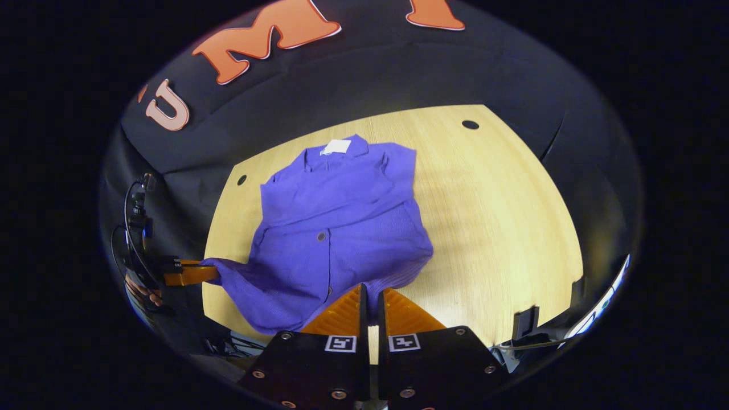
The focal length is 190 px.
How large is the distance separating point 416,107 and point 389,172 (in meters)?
0.356

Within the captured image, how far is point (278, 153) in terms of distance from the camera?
60.7 centimetres

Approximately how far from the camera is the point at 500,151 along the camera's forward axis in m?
0.368

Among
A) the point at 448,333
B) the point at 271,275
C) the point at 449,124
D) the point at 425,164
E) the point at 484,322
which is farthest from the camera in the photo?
the point at 449,124

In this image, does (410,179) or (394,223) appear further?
(410,179)

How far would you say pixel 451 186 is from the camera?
0.355 meters

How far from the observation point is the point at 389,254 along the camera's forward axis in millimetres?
309

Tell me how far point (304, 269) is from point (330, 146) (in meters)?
0.396

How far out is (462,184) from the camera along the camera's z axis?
35.0 cm

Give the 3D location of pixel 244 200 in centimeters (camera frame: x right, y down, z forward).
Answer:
(-41.2, -3.9, 52.4)

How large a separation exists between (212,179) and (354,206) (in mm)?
851

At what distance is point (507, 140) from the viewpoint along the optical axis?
380 millimetres

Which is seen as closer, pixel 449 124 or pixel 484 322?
pixel 484 322

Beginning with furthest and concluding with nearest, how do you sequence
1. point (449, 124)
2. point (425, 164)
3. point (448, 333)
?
1. point (449, 124)
2. point (425, 164)
3. point (448, 333)

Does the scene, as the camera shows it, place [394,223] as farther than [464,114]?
No

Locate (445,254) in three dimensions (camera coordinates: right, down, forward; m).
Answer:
(0.138, 0.086, 0.289)

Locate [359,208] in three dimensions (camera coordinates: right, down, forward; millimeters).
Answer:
(-12, -4, 355)

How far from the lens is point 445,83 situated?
39.7 cm

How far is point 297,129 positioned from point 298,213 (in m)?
0.393

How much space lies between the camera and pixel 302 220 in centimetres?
38.2

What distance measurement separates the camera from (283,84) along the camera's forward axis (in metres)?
0.349

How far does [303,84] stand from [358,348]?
580 millimetres

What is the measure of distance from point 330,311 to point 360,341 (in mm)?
39
